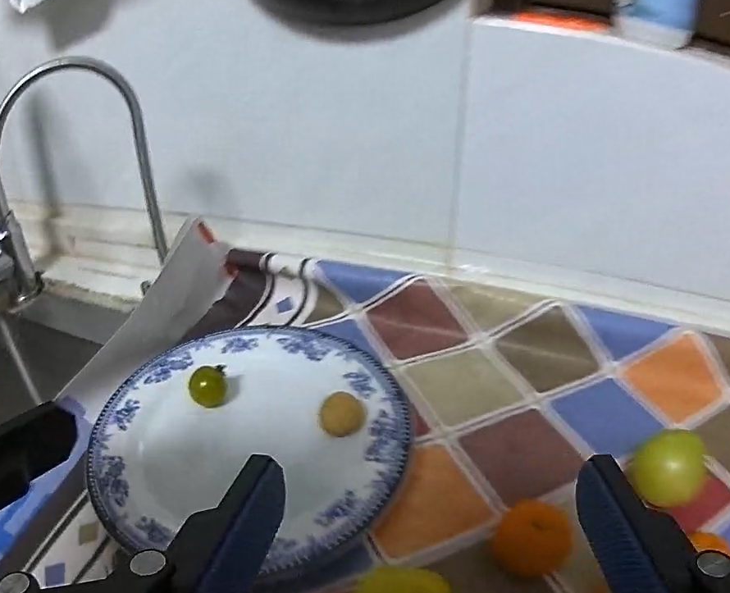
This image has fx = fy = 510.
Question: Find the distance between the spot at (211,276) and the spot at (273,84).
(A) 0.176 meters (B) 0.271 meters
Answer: (A) 0.176 meters

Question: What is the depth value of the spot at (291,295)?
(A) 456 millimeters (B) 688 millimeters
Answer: (A) 456 millimeters

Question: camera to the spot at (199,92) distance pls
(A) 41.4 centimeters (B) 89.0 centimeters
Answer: (A) 41.4 centimeters

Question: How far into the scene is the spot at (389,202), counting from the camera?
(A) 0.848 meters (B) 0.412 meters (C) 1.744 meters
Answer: (B) 0.412 meters

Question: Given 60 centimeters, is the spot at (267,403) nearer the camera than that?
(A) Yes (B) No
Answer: (A) Yes

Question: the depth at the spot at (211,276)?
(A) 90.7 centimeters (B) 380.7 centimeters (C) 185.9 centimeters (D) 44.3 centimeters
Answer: (D) 44.3 centimeters

